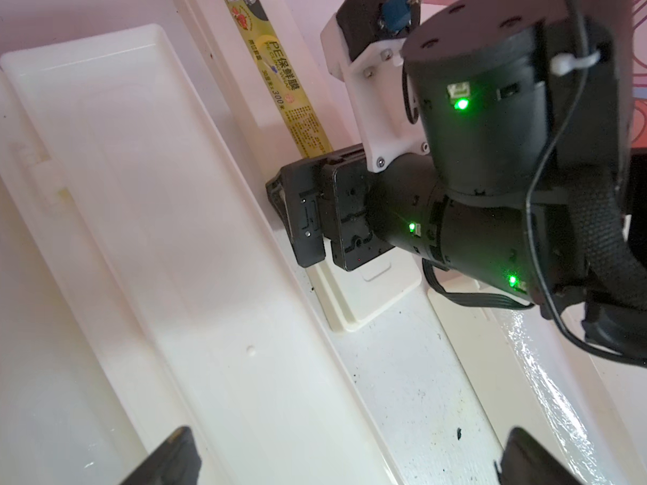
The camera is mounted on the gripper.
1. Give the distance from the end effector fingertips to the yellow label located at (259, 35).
Something like 25.7 centimetres.
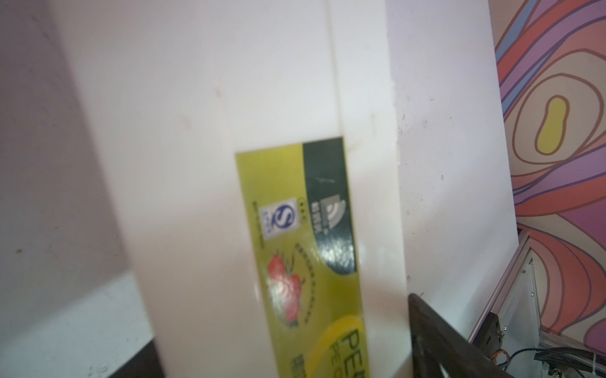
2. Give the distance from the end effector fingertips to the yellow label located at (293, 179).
Something like 6.5 centimetres.
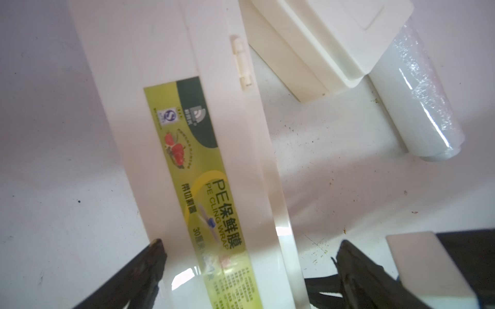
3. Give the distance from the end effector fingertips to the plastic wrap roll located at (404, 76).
Something like 24.1 centimetres.
